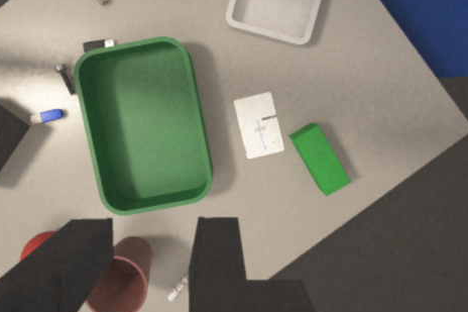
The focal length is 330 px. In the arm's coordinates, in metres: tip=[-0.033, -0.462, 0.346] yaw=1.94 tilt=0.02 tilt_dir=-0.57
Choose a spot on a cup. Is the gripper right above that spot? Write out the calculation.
Cup: at (123, 281)
Where the gripper would land: (207, 131)
Gap right in the picture ~ -0.120 m
Gap up in the picture ~ -0.208 m
Picture right, in the arm's axes = (cos(yaw), sin(yaw)) = (cos(1.94), sin(1.94)) = (-0.361, 0.933)
Picture up, in the arm's axes = (-sin(yaw), cos(yaw)) = (-0.933, -0.361)
Move = gap right * picture right + gap up * picture up = -0.120 * (-0.361, 0.933) + (-0.208) * (-0.933, -0.361) = (0.237, -0.037) m
New position = tip + move = (-0.033, -0.462) + (0.237, -0.037) = (0.204, -0.499) m
Distance to move = sqrt(0.237**2 + (-0.037)**2) = 0.240 m
Lined up (within 0.02 m)? 0.240 >= 0.02, so no
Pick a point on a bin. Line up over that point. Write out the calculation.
Bin: at (144, 125)
Where the gripper would land: (207, 131)
Gap right in the picture ~ -0.090 m
Gap up in the picture ~ 0.009 m
Picture right, in the arm's axes = (cos(yaw), sin(yaw)) = (cos(1.94), sin(1.94)) = (-0.361, 0.933)
Picture up, in the arm's axes = (-sin(yaw), cos(yaw)) = (-0.933, -0.361)
Move = gap right * picture right + gap up * picture up = -0.090 * (-0.361, 0.933) + 0.009 * (-0.933, -0.361) = (0.024, -0.087) m
New position = tip + move = (-0.033, -0.462) + (0.024, -0.087) = (-0.009, -0.549) m
Distance to move = sqrt(0.024**2 + (-0.087)**2) = 0.090 m
Lined up already (within 0.02 m)? 0.090 >= 0.02, so no
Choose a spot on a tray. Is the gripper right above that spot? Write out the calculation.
Tray: at (272, 7)
Where the gripper would land: (207, 131)
Gap right in the picture ~ 0.092 m
Gap up in the picture ~ 0.171 m
Picture right, in the arm's axes = (cos(yaw), sin(yaw)) = (cos(1.94), sin(1.94)) = (-0.361, 0.933)
Picture up, in the arm's axes = (-sin(yaw), cos(yaw)) = (-0.933, -0.361)
Move = gap right * picture right + gap up * picture up = 0.092 * (-0.361, 0.933) + 0.171 * (-0.933, -0.361) = (-0.193, 0.024) m
New position = tip + move = (-0.033, -0.462) + (-0.193, 0.024) = (-0.226, -0.438) m
Distance to move = sqrt((-0.193)**2 + 0.024**2) = 0.194 m
Lined up (within 0.02 m)? 0.194 >= 0.02, so no
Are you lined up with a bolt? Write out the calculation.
Bolt: at (65, 77)
Where the gripper would land: (207, 131)
Gap right in the picture ~ -0.197 m
Gap up in the picture ~ 0.078 m
Picture right, in the arm's axes = (cos(yaw), sin(yaw)) = (cos(1.94), sin(1.94)) = (-0.361, 0.933)
Picture up, in the arm's axes = (-sin(yaw), cos(yaw)) = (-0.933, -0.361)
Move = gap right * picture right + gap up * picture up = -0.197 * (-0.361, 0.933) + 0.078 * (-0.933, -0.361) = (-0.002, -0.212) m
New position = tip + move = (-0.033, -0.462) + (-0.002, -0.212) = (-0.035, -0.674) m
Distance to move = sqrt((-0.002)**2 + (-0.212)**2) = 0.212 m
Lined up (within 0.02 m)? 0.212 >= 0.02, so no
